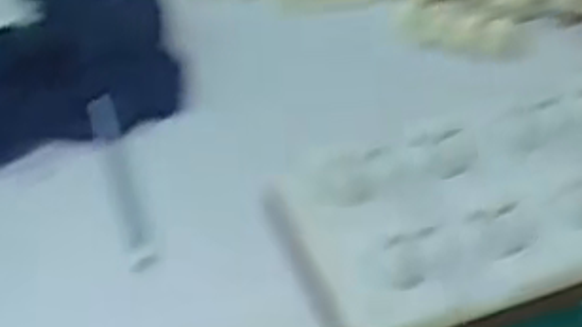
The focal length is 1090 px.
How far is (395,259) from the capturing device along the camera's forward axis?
0.383 m

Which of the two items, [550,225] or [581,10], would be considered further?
[581,10]

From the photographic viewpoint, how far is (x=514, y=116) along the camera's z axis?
1.431 ft

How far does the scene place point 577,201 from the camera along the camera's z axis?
1.313 feet

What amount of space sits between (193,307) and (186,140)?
0.073 m

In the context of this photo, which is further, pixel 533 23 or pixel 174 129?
pixel 533 23

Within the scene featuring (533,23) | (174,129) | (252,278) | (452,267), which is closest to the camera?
(452,267)

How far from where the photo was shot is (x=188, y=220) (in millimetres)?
435

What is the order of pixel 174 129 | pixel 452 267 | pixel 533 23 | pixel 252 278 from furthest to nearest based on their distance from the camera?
pixel 533 23 > pixel 174 129 > pixel 252 278 > pixel 452 267

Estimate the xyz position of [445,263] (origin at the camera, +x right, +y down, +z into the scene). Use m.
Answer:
(0.054, 0.035, 0.384)

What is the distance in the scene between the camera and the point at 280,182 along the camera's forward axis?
17.07 inches

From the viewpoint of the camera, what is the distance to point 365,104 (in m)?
0.450

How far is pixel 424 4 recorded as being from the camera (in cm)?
52.4

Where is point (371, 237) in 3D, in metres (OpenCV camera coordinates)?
(0.029, 0.026, 0.390)

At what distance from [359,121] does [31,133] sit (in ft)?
0.487

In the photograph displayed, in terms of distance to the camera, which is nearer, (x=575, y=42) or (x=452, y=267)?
(x=452, y=267)

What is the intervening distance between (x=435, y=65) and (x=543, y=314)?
14.3 centimetres

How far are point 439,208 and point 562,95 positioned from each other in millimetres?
84

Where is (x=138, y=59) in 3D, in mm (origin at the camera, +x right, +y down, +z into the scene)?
(-69, -47, 490)

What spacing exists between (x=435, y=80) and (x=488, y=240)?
106 mm

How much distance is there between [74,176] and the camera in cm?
45.0

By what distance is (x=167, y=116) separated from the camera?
483mm

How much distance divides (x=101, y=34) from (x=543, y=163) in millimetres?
210
